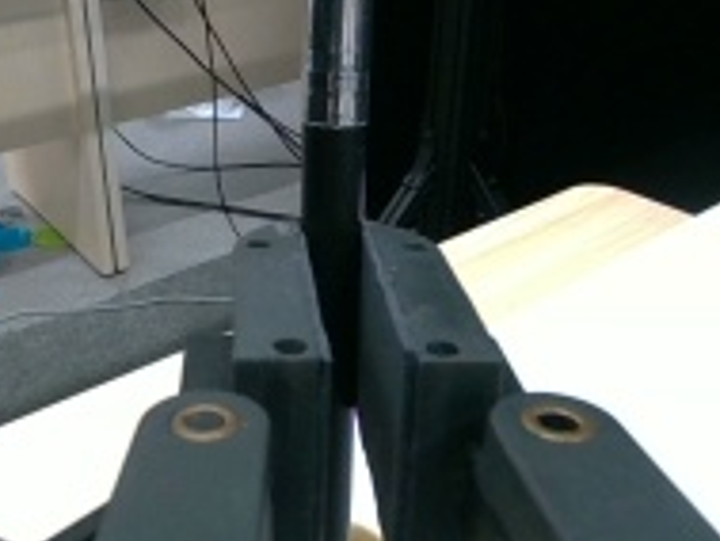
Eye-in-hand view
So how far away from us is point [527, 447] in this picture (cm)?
7.0 cm
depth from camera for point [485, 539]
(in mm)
79 mm
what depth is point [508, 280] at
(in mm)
488 mm
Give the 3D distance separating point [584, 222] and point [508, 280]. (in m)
0.090 m
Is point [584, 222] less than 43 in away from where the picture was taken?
yes
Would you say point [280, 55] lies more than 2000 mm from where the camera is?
no
